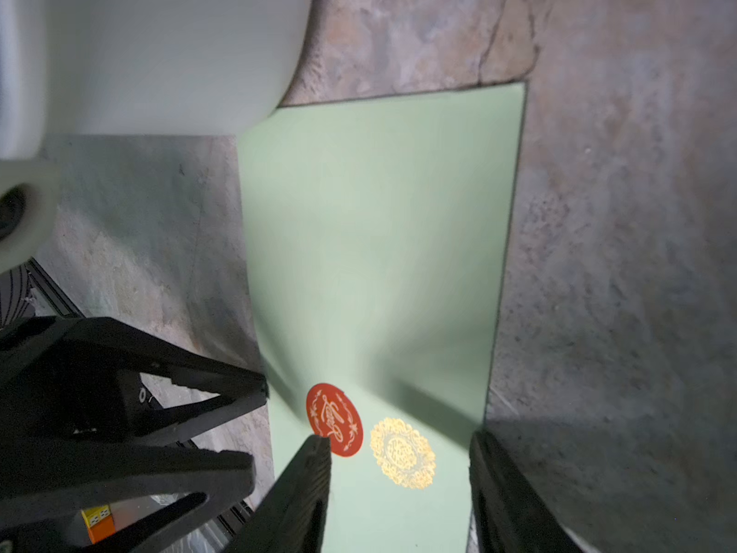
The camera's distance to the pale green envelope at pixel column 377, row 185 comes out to 9.0 cm.
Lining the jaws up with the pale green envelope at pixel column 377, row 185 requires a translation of 0.5 cm to the left and 6.9 cm up.
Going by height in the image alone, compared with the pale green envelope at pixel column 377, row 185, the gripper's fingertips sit lower.
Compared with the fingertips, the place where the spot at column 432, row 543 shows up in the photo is lower.
